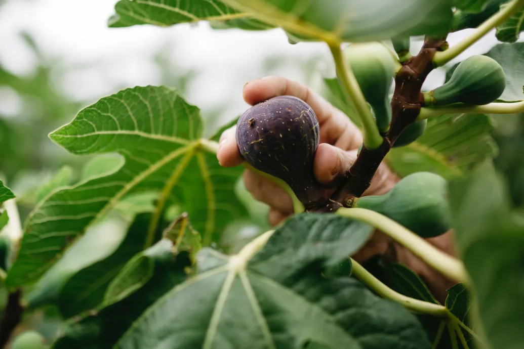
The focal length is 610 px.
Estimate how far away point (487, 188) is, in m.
0.235
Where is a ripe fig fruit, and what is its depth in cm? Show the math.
Position in the image: (282, 142)
Edge pixels: (260, 103), (315, 202)
Apparent span = √((315 − 260)² + (202 − 103)²) = 113 px
Actual span ≈ 6.0 cm
Distance from the camera = focal length × actual span / apparent span = 610 × 6.0 / 113 = 32.4 cm
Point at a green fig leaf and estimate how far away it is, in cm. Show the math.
Position in the image: (143, 170)
Edge pixels: (6, 278), (201, 138)
Apparent span = √((201 − 6)² + (278 − 138)²) = 240 px
Actual span ≈ 16.1 cm
Distance from the camera = focal length × actual span / apparent span = 610 × 16.1 / 240 = 40.9 cm
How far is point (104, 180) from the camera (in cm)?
41.2
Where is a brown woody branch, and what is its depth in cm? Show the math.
Position in the image: (399, 123)
Edge pixels: (333, 211), (440, 40)
Apparent span = √((440 − 333)² + (211 − 40)²) = 202 px
Actual span ≈ 10.3 cm
Distance from the camera = focal length × actual span / apparent span = 610 × 10.3 / 202 = 31.1 cm
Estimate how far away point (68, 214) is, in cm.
40.4
